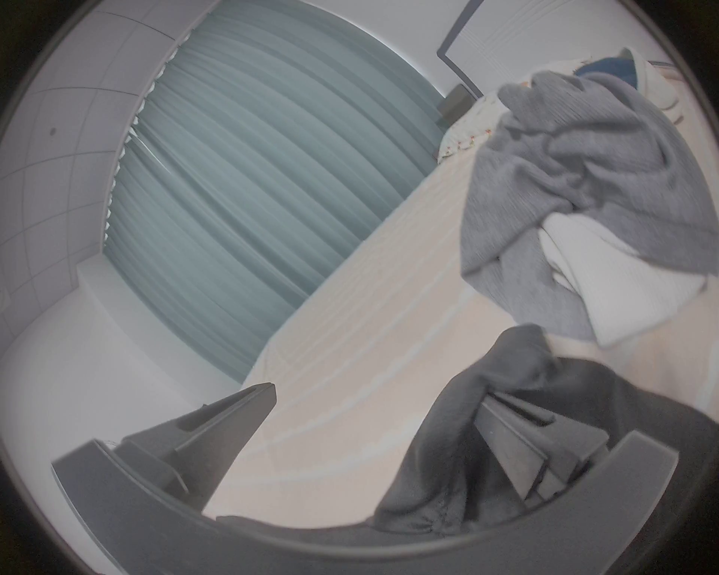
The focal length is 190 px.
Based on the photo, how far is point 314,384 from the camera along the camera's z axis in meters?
0.340

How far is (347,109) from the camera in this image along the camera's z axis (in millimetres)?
955

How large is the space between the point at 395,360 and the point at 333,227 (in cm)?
115.5

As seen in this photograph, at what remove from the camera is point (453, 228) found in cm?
32.5

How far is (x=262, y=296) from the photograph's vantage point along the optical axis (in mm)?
1463

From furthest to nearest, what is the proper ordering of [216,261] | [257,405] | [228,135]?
1. [216,261]
2. [228,135]
3. [257,405]

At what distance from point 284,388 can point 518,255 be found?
524 mm

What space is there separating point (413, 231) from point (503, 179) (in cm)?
37.1

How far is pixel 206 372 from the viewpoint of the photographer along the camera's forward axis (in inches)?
68.86

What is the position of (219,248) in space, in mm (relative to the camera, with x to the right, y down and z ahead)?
(-1102, -305, 1310)

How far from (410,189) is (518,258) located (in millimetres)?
1221

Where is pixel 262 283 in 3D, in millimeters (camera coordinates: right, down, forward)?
(-753, -28, 1420)

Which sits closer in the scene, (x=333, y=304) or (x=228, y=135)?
(x=333, y=304)

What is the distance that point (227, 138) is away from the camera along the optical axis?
0.971 metres

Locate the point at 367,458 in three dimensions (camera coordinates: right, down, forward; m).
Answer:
(0.008, 0.165, 0.150)

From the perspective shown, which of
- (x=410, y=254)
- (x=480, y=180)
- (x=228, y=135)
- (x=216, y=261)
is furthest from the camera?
(x=216, y=261)

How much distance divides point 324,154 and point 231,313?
1495mm

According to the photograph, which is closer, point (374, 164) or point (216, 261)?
point (374, 164)

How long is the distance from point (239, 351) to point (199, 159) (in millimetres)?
1764

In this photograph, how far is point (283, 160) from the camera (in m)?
1.072

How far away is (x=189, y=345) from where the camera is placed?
5.655 feet

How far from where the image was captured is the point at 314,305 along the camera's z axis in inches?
33.25

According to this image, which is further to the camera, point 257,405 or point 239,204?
point 239,204
